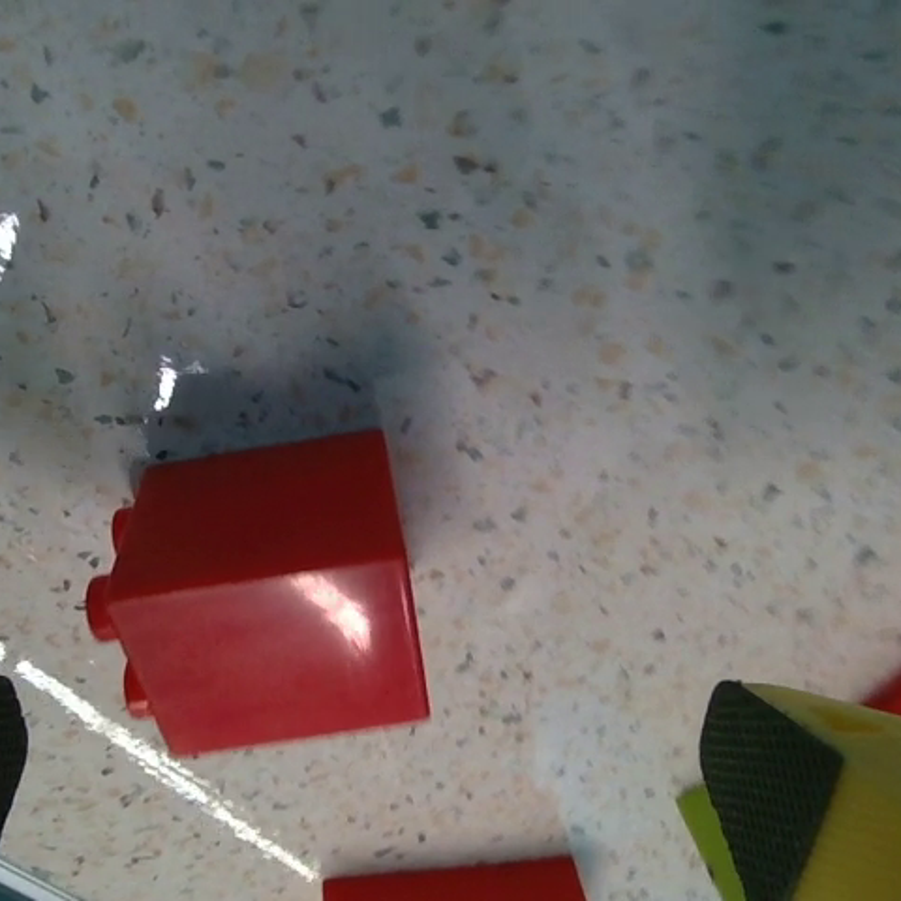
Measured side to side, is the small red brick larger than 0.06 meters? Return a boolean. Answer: false
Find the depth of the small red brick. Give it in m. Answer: roughly 0.090 meters
